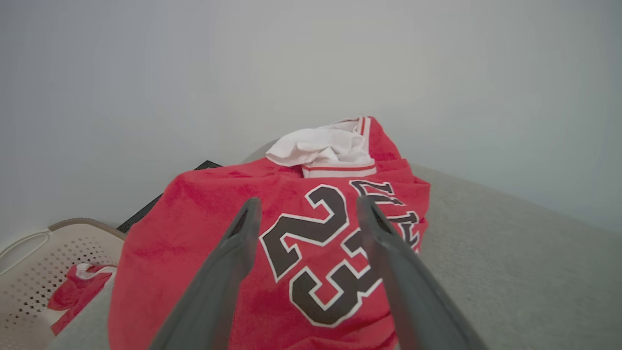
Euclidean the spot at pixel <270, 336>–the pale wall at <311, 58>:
44 cm.
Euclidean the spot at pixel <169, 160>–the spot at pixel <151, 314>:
62 cm.
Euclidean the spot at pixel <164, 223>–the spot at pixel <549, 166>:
59 cm.
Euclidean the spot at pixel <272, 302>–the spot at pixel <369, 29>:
42 cm.
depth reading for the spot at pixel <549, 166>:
40 cm.
